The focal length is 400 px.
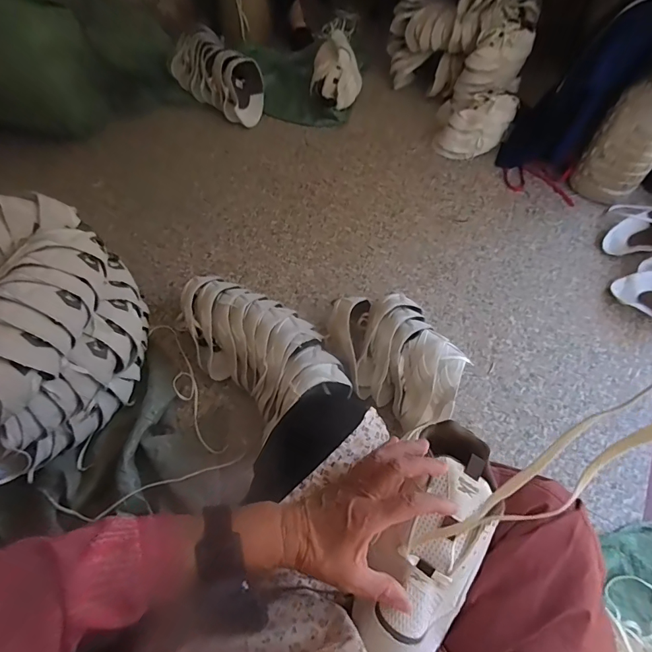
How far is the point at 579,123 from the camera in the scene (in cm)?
118.5

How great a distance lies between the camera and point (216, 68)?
145.7cm

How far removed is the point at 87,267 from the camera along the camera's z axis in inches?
26.86

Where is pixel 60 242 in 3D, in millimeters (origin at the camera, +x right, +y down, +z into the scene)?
(-455, -143, 680)

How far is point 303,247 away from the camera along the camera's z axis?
114.6 centimetres

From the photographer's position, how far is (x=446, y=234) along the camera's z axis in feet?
3.845

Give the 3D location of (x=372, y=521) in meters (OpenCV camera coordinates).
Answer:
(0.039, 0.165, 0.336)

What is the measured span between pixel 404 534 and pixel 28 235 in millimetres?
781

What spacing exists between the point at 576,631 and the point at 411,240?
3.149ft

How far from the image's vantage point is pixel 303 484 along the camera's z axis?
1.366 ft

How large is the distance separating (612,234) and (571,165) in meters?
0.273

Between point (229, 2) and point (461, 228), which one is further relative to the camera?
point (229, 2)

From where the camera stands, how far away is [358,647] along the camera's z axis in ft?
0.974

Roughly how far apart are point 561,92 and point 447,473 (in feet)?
4.591

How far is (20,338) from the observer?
591 millimetres

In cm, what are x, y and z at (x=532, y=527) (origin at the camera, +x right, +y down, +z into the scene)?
(20.9, 20.4, 40.1)

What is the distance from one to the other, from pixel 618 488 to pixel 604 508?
57 mm

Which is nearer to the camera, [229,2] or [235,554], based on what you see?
[235,554]

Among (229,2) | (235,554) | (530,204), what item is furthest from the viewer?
(229,2)

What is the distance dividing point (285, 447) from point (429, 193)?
0.914 m

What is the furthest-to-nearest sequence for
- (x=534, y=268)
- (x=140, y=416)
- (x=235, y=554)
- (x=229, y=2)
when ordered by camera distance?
(x=229, y=2) > (x=534, y=268) > (x=140, y=416) > (x=235, y=554)

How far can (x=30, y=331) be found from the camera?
2.021 ft
